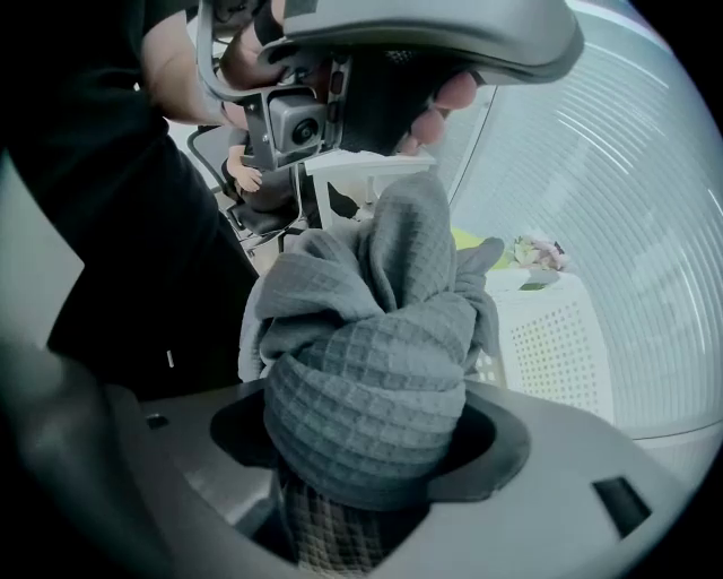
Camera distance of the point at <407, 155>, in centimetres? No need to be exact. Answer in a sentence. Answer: The depth of the point at <407, 155> is 68 centimetres.
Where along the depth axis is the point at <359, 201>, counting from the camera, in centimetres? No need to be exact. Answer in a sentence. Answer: From where the picture was taken, the point at <359, 201> is about 163 centimetres away.
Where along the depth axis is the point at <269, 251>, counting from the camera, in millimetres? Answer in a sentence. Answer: From the viewpoint of this photo, the point at <269, 251> is 1323 millimetres away.
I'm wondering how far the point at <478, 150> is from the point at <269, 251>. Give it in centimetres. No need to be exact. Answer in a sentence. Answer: The point at <478, 150> lies at a distance from the point at <269, 251> of about 152 centimetres.
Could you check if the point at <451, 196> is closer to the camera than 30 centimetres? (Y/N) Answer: N
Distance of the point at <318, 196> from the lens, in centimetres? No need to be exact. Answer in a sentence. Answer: In camera coordinates, the point at <318, 196> has a depth of 71 centimetres.
